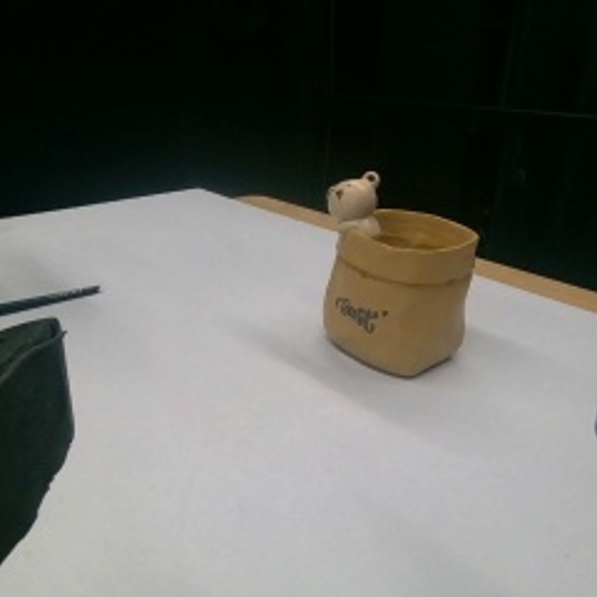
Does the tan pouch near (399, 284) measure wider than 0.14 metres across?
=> nope
